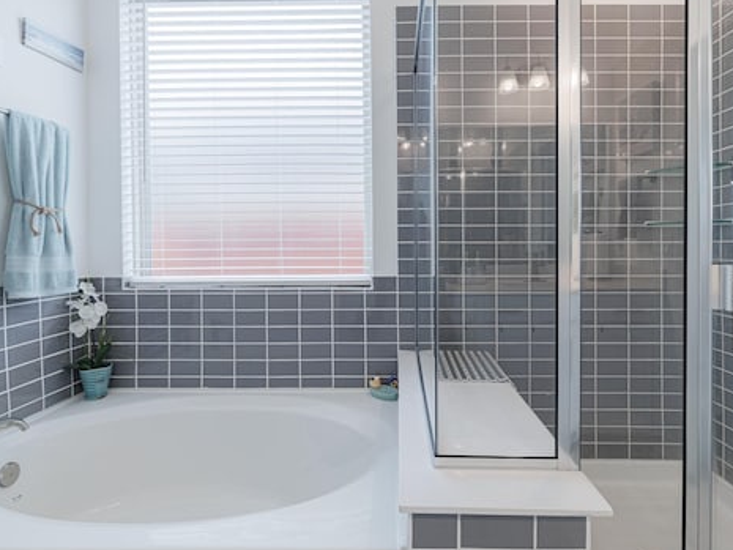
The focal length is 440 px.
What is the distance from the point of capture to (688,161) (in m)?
0.96

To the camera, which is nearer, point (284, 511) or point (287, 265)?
point (284, 511)

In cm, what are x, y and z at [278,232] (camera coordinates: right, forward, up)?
(-39, 203, 20)

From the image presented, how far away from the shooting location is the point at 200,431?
191cm

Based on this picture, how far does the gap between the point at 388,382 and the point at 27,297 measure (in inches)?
54.4

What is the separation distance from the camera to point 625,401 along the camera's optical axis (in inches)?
49.6

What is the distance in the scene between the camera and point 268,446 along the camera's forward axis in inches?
73.4

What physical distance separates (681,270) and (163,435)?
6.30ft

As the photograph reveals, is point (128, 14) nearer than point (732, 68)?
No

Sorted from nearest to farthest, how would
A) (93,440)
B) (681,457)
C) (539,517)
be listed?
(539,517) < (681,457) < (93,440)

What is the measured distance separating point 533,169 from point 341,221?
3.64 feet

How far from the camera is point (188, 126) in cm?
202

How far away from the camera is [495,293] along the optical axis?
1.13 metres

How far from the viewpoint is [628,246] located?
1.18 meters

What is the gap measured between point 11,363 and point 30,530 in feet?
2.64

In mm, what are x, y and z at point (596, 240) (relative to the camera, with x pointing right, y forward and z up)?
(573, 1060, 87)

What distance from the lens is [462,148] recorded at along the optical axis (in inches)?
45.3

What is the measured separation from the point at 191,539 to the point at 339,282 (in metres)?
1.12

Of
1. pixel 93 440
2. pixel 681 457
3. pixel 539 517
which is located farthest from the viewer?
pixel 93 440

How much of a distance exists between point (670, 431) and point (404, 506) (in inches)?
30.3

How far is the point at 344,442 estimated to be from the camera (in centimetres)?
173

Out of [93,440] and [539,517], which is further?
[93,440]

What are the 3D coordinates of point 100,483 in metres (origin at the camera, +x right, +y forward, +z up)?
(-1.00, 1.81, -0.78)
